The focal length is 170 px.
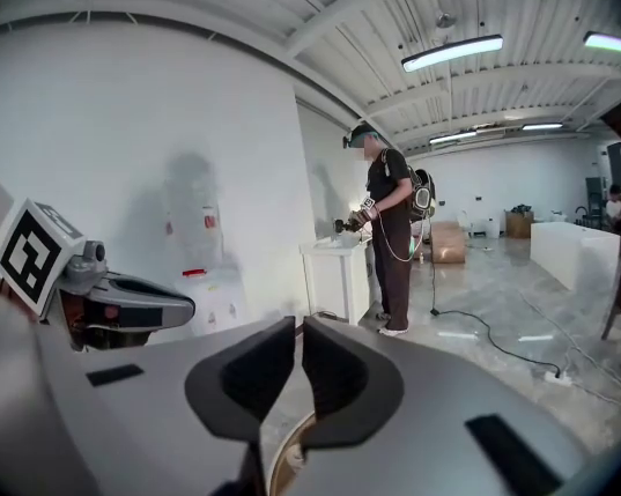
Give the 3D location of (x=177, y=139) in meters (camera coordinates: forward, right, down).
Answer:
(0.791, -0.826, -0.667)

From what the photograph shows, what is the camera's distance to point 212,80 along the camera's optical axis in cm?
87.5

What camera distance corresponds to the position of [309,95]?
179.9 centimetres

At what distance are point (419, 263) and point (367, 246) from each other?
7.605 ft

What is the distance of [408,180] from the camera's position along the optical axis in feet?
3.533

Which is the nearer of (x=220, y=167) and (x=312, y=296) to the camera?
(x=220, y=167)

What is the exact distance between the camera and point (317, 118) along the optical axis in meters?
2.156

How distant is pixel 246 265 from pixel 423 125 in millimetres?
5108

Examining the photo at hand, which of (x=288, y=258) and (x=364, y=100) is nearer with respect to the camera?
(x=288, y=258)

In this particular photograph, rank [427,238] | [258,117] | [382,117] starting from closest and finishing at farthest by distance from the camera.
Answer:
1. [258,117]
2. [382,117]
3. [427,238]

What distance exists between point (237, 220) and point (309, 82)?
213.4cm

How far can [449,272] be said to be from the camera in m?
2.487

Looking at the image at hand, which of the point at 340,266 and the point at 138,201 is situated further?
the point at 340,266

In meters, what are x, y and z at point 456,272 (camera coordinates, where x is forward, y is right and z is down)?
(2.434, 2.384, 0.437)

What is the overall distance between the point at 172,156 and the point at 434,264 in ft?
13.039

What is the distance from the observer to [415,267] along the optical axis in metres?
2.996

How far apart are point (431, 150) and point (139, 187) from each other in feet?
21.349

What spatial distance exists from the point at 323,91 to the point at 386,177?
6.301ft

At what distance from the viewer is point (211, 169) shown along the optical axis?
98.2cm

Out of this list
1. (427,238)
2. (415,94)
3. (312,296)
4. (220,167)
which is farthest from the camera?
(427,238)

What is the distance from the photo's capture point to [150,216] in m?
0.736

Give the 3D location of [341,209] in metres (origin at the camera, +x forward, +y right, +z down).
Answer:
(2.552, 0.471, -0.565)

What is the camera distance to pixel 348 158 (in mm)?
2822
